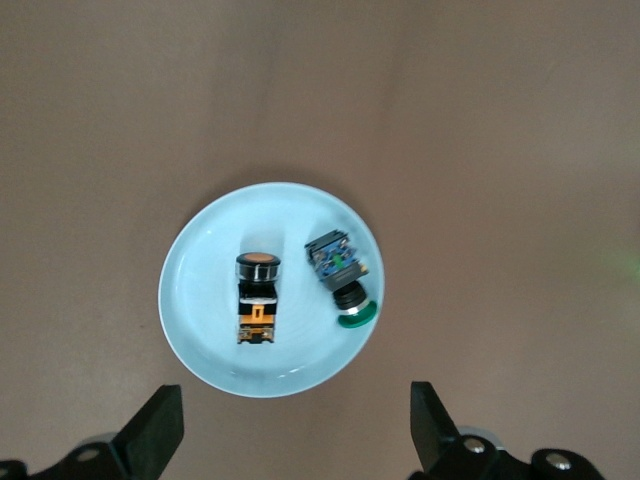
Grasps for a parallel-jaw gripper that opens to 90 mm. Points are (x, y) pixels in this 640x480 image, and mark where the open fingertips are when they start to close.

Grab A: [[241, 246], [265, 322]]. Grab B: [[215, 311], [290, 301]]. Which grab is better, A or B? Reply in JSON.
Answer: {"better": "B", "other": "finger_hits_object"}

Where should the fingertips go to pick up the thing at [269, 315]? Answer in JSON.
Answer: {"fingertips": [[222, 292], [284, 292]]}

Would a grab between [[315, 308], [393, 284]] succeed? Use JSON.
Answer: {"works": true}

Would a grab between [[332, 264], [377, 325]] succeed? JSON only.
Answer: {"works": false, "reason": "finger_hits_object"}

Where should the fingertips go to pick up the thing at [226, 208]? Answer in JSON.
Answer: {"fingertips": [[303, 279], [382, 240]]}

